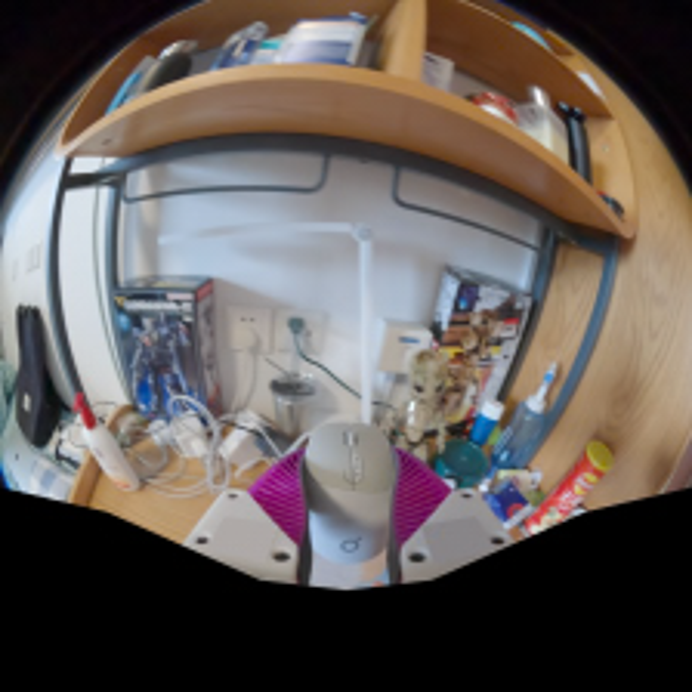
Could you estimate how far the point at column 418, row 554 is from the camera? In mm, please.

It's about 63 millimetres away.

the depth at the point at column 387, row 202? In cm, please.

It's roughly 45.9 centimetres from the lens.

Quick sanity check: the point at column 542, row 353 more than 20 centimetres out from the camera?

yes

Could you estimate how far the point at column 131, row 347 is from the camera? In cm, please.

43.2 centimetres.

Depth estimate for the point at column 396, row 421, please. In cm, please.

Roughly 54.6 centimetres.

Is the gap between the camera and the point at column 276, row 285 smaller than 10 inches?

no

